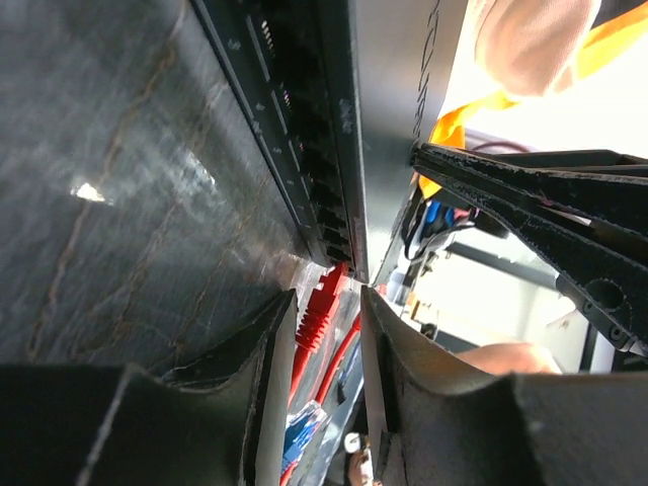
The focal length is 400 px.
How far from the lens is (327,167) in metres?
0.09

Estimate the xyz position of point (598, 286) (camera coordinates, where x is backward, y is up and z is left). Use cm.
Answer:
(-11.4, -1.2, -7.8)

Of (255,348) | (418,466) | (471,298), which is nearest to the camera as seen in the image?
(418,466)

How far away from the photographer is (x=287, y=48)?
6.0 cm

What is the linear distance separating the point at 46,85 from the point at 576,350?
4.56m

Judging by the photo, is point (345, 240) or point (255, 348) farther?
point (345, 240)

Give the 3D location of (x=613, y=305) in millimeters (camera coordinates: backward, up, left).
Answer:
(-112, -17, -81)

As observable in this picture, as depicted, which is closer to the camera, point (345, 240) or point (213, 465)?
point (213, 465)

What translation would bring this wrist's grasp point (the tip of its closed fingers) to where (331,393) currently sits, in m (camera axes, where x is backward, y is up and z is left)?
(-0.261, -0.135, -0.004)

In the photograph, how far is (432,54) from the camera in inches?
4.49

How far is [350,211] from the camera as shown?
10.3 cm

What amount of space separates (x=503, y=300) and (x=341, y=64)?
188.83 inches

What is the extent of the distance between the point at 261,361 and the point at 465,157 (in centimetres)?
10.1

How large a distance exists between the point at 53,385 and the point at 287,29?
0.169 ft

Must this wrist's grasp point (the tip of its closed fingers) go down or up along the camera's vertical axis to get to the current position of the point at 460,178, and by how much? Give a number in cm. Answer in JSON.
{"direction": "up", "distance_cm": 4.2}

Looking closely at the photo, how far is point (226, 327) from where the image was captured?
4.32 inches

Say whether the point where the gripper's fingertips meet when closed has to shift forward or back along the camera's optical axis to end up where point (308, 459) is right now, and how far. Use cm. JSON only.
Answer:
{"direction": "forward", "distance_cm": 26.0}

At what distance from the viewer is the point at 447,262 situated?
15.775 ft

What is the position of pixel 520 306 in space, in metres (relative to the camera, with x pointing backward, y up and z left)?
(-4.337, -0.675, -2.101)

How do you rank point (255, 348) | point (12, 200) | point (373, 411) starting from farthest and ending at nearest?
point (373, 411), point (255, 348), point (12, 200)

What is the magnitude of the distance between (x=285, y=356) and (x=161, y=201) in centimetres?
7.0

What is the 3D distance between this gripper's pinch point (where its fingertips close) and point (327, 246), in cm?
2.2

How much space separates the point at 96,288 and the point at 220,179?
0.104 feet

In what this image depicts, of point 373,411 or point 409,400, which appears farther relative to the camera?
point 373,411

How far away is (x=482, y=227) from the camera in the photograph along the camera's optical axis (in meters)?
0.54

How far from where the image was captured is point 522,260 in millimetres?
4324

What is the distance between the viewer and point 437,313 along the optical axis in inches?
179.78
